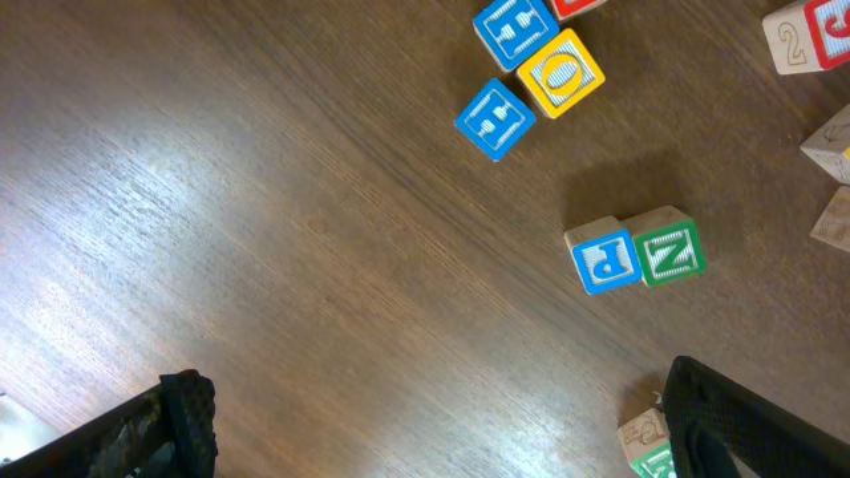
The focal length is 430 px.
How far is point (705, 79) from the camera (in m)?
0.221
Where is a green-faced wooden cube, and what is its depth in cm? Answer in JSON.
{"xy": [662, 230], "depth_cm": 21.8}
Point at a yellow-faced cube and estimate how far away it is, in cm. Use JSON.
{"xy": [559, 73], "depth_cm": 20.4}
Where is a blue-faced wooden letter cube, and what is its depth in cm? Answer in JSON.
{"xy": [497, 118], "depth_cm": 21.5}
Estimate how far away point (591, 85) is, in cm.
20.4
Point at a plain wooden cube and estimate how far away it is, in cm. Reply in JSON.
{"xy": [825, 146], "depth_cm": 20.8}
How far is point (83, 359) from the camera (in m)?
0.354
